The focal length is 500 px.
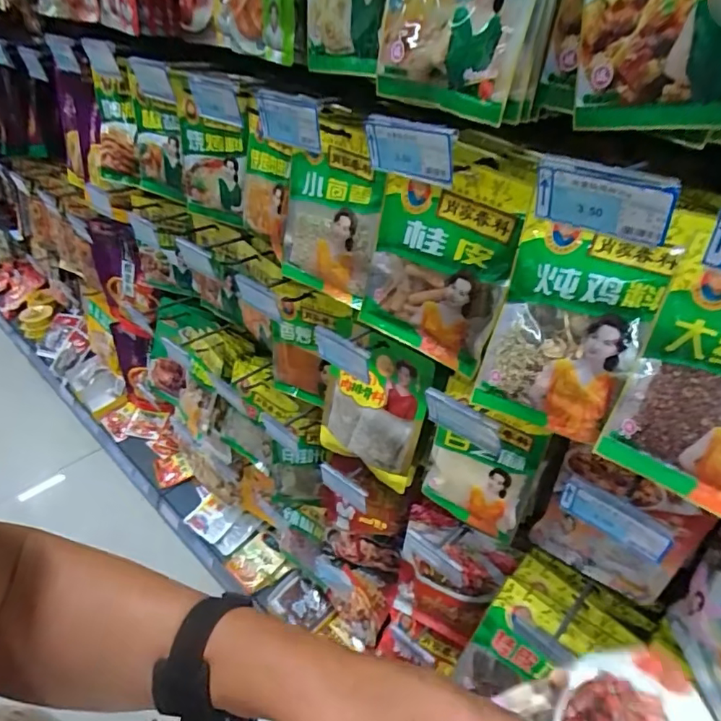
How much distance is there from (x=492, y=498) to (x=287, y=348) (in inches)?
15.75

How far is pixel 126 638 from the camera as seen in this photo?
0.970 feet

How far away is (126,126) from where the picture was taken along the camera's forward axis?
0.835m

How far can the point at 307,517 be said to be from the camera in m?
1.013

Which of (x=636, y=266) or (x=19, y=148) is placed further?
(x=19, y=148)

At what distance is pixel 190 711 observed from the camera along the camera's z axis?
0.285m

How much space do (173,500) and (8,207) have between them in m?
1.253

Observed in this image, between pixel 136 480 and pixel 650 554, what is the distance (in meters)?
1.428

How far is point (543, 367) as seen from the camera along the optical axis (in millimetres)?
404

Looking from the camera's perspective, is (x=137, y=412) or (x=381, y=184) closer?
(x=381, y=184)

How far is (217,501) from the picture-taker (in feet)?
4.496

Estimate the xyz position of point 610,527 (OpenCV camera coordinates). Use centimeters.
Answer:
(20.6, 13.8, 41.5)

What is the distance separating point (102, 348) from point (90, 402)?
0.368 metres

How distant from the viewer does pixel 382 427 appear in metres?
0.666

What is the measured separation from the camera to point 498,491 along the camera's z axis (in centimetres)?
56.9

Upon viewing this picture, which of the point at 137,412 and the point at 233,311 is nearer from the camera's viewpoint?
the point at 233,311

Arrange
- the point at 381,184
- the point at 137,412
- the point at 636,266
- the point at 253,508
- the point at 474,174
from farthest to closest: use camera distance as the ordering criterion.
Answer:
the point at 137,412
the point at 253,508
the point at 381,184
the point at 474,174
the point at 636,266

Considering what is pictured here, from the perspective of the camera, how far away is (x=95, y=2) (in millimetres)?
723

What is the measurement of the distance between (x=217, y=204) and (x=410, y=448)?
1.507 ft

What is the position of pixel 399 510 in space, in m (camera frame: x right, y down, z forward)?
(0.061, 0.234, 0.787)

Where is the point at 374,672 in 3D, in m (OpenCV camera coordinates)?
(0.007, 0.159, 0.258)

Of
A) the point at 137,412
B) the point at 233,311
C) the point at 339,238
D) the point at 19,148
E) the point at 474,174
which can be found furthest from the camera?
the point at 137,412

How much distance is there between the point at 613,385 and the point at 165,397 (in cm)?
101.6
